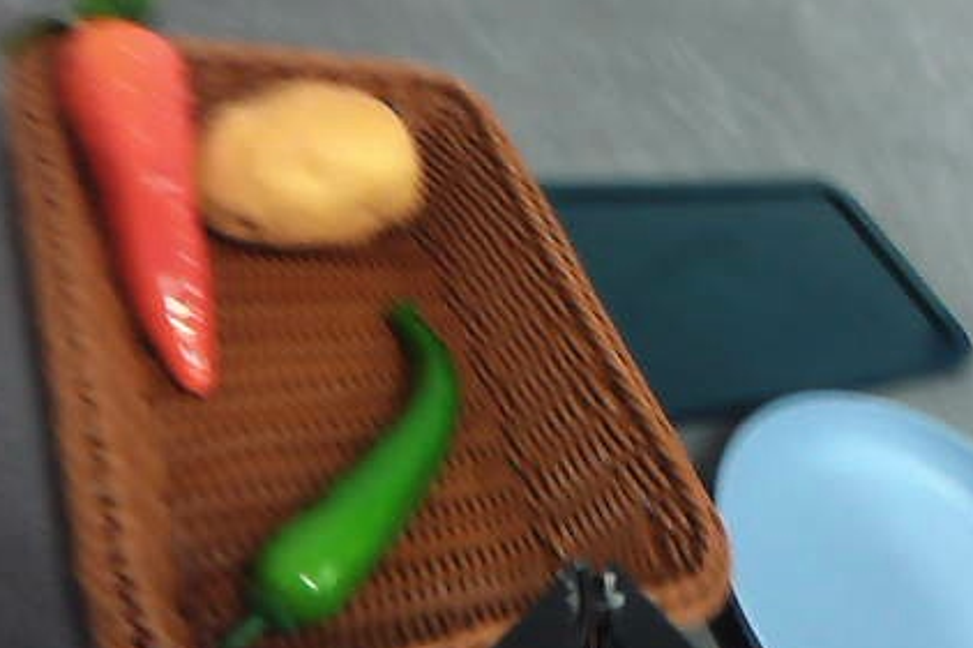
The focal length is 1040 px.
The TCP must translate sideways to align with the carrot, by 6.5 inches to the left.
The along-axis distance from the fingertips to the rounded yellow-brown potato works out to 11.2 inches.
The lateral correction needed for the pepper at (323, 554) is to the left.
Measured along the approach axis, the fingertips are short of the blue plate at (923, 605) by 11.0 inches.
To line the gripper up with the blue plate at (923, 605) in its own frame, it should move 5.6 inches to the right and 6.9 inches down.
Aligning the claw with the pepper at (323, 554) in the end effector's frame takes 3.2 inches to the left and 3.3 inches down.
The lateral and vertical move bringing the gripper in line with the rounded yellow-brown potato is 4.2 inches to the left and 0.5 inches up.
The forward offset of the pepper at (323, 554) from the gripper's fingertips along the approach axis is 6.4 inches.
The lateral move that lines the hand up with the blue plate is 5.6 inches to the right.
